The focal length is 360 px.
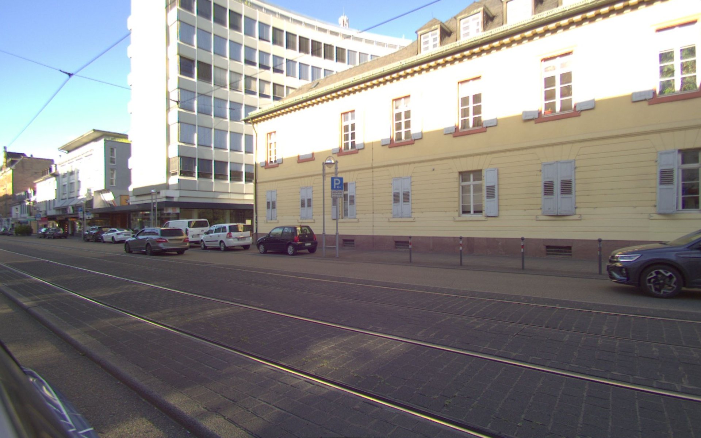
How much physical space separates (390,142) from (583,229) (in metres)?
9.48

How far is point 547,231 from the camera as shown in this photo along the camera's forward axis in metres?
14.2

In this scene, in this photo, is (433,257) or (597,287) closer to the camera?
(597,287)

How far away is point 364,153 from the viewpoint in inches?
789

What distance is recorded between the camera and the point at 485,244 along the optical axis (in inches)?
620

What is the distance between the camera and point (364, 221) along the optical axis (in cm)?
2001

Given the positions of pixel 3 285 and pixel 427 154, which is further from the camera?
pixel 427 154

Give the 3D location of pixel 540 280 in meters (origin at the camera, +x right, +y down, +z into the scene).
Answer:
(5.06, 1.59, 9.44)

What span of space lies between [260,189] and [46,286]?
57.9 ft

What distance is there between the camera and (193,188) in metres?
36.1

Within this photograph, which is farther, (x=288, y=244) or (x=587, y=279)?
(x=288, y=244)

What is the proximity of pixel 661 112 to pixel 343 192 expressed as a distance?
11647 mm

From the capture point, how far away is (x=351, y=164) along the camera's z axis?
20621 mm

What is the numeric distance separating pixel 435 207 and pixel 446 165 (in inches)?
78.2

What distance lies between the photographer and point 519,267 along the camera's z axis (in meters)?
12.0

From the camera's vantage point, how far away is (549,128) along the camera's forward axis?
14.2 metres

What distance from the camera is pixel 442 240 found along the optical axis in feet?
55.8

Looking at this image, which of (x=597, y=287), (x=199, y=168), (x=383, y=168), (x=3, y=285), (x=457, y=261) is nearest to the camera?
(x=597, y=287)

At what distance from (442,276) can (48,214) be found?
268 feet

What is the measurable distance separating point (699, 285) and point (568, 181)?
7.56 meters

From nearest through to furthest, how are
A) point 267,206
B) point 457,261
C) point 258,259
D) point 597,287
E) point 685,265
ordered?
point 685,265 → point 597,287 → point 457,261 → point 258,259 → point 267,206

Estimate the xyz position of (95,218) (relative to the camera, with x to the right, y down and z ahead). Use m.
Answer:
(-33.21, 0.06, 48.36)

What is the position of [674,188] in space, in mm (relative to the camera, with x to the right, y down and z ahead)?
(10537, -910, 11657)
